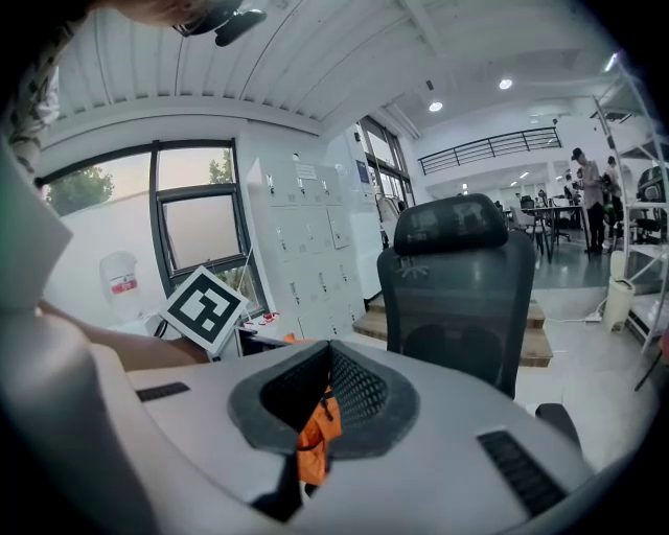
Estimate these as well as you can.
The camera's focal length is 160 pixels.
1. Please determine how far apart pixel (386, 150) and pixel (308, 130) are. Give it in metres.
3.27 metres
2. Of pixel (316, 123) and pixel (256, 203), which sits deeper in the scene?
pixel (316, 123)
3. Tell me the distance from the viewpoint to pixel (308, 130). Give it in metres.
1.84 metres
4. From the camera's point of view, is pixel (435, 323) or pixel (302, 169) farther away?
pixel (302, 169)
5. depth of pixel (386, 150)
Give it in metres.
4.00 metres
